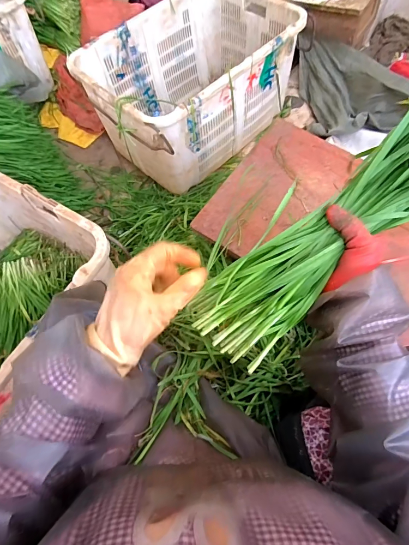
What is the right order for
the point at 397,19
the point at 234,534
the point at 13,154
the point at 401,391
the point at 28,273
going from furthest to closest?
the point at 397,19 → the point at 13,154 → the point at 28,273 → the point at 401,391 → the point at 234,534

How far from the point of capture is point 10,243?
95.3cm

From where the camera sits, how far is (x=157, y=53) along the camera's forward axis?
1.217 meters

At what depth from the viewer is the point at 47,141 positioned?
1102mm

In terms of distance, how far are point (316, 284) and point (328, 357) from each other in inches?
3.66

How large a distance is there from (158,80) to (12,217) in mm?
810

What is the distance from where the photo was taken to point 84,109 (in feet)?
4.431

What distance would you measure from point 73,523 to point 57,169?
1.103m

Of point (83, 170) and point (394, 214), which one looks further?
point (83, 170)

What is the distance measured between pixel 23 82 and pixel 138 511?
1.447 meters

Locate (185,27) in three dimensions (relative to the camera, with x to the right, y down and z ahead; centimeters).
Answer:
(-7.1, -95.0, 123.3)

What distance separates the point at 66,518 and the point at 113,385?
10.2cm

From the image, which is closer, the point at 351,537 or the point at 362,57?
the point at 351,537

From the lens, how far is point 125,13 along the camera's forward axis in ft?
4.411

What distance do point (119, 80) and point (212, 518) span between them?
130.7 centimetres

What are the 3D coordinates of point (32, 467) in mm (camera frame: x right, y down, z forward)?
(-149, 169, 279)

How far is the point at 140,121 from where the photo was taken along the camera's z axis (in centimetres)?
84.1

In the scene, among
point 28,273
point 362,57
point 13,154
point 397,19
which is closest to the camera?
point 28,273

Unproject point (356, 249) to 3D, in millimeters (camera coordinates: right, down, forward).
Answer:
(166, -25, 340)

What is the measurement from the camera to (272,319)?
14.59 inches

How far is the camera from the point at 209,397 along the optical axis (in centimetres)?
49.3

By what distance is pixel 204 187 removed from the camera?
1.135 meters

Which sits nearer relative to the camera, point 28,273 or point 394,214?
point 394,214
